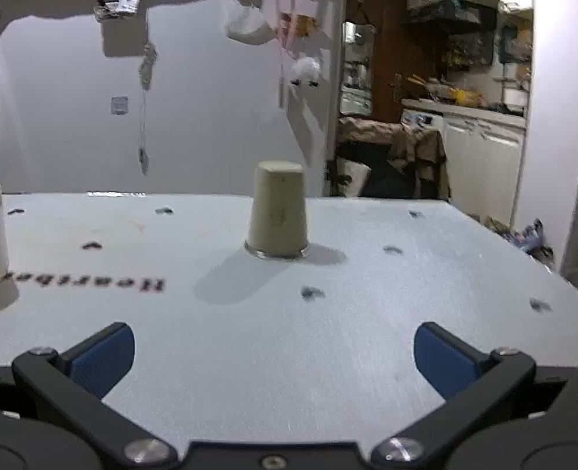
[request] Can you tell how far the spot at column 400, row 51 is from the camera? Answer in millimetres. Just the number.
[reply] 3244
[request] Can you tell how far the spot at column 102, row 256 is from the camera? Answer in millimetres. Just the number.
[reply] 465
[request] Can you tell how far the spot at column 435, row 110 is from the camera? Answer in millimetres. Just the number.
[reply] 2737
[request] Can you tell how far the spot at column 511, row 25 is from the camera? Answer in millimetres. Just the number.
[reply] 2353
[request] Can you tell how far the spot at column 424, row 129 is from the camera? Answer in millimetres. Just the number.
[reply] 1441
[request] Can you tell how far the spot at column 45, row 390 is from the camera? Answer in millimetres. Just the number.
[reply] 68
